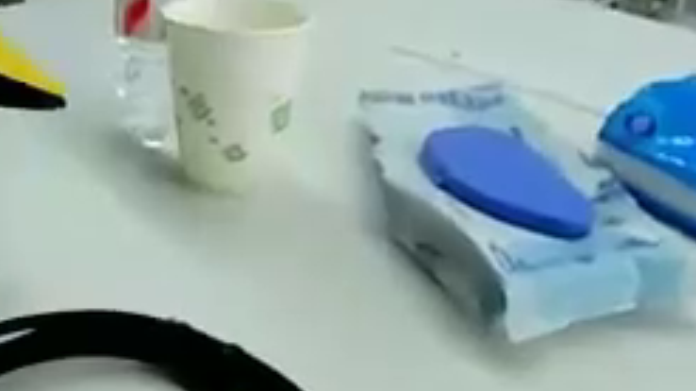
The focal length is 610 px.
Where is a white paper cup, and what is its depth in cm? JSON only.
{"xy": [236, 41], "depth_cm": 25.3}
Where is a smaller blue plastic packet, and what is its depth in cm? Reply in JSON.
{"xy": [524, 284], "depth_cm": 18.7}
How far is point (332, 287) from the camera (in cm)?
23.5
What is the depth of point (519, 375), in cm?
18.9
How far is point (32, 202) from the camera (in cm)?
28.0
